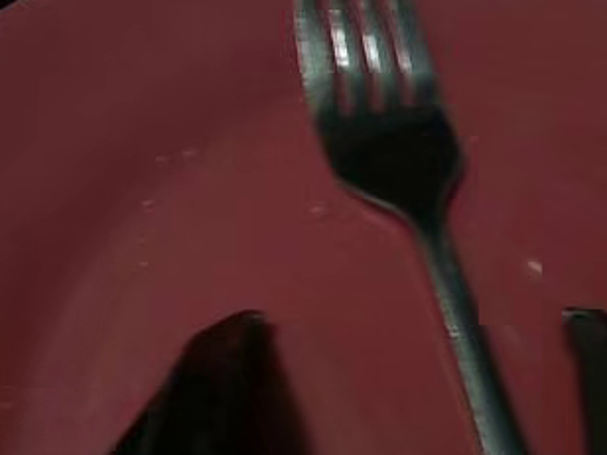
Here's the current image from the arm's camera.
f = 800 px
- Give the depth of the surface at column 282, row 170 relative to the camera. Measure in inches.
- About 5.1 inches
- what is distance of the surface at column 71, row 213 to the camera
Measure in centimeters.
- About 12.0 centimeters
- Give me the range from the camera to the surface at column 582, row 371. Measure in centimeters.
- About 10.4 centimeters
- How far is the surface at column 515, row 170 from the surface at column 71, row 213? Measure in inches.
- About 2.7 inches
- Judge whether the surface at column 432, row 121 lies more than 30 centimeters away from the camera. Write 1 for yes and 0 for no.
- 0
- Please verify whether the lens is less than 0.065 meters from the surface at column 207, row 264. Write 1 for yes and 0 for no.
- 0
